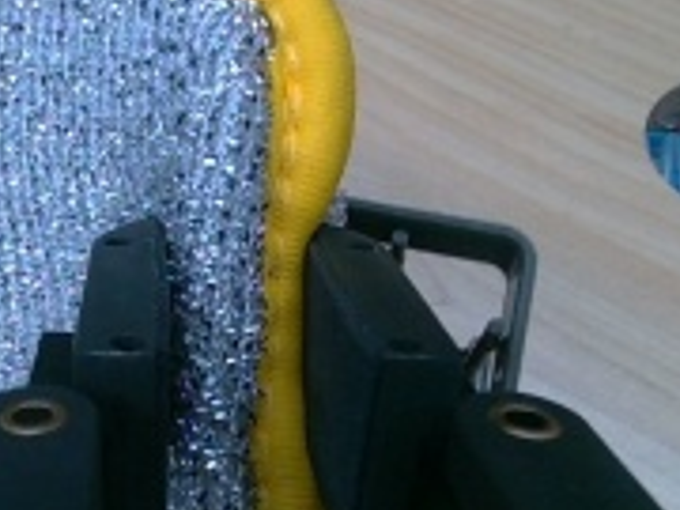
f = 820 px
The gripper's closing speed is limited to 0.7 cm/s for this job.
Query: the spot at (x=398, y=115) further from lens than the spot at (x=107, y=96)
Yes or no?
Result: Yes
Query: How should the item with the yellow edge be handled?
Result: Hold it firmly enough not to slip, but avoid crushing it, as it looks soft and flexible.
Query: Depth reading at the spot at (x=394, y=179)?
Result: 26.2 centimetres
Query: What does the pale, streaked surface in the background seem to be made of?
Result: It seems to be made of wood or a wood-look material.
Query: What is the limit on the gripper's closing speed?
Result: The closing speed is limited to 0.7 cm/s.
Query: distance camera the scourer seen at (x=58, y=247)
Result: 10.3 centimetres
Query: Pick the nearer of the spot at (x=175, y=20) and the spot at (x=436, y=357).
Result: The spot at (x=436, y=357)
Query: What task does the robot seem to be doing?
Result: Gripping a scouring pad
